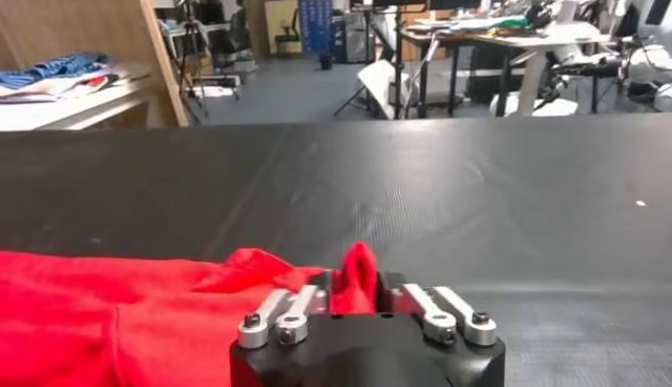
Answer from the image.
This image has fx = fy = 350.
Operator: how far is it the red shirt at [105, 314] to the point at [610, 371]
(in cm) A rough figure will do. Number only.
Robot: 27
Operator: Between the point at [610, 371] and the red shirt at [105, 314], which is further from where the shot was taken?
Robot: red shirt at [105, 314]
Operator: Check if the point at [219, 47] is closer to camera than the point at [278, 144]. True or false?
Robot: False
Operator: Tell me by how much the point at [208, 114] is farther from the camera than the point at [424, 206]. (in cm) A rough figure will do. Number only.
Robot: 331
Operator: Could you tell me how far apart the point at [219, 47] and the point at [278, 144] really are? (in cm) A rough figure will do. Number only.
Robot: 575
